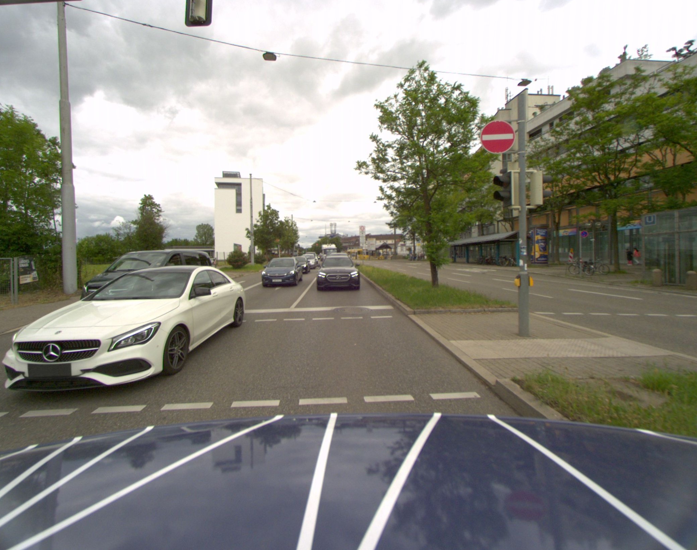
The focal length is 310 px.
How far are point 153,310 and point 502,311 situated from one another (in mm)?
7543

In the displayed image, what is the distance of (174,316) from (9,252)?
11.7m

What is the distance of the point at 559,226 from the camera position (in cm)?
3267

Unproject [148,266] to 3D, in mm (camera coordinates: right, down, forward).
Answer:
(-6484, -277, 9572)

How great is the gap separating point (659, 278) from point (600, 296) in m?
4.74

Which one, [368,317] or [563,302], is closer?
[368,317]

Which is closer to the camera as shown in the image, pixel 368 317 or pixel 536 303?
pixel 368 317

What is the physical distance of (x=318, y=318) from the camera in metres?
8.05

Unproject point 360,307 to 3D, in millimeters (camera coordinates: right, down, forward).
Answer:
(334, 980, 9476)

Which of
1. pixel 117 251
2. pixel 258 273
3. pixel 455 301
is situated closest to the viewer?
pixel 455 301

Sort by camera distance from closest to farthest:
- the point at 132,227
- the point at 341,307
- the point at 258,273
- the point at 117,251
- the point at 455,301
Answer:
the point at 455,301, the point at 341,307, the point at 258,273, the point at 117,251, the point at 132,227

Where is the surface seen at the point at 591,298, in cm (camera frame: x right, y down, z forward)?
(919, 85, 1219)

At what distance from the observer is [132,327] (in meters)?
3.71

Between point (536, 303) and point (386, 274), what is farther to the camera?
point (386, 274)

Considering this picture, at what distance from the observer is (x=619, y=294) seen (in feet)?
44.2

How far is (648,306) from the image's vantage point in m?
10.4

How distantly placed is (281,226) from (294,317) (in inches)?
1390

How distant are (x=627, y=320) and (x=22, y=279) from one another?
1901cm

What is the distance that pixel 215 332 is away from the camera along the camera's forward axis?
543 cm

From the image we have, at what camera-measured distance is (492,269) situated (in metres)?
31.5

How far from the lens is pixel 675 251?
14.6 metres

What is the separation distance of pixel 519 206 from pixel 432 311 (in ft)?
10.7

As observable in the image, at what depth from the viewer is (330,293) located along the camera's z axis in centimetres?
1294
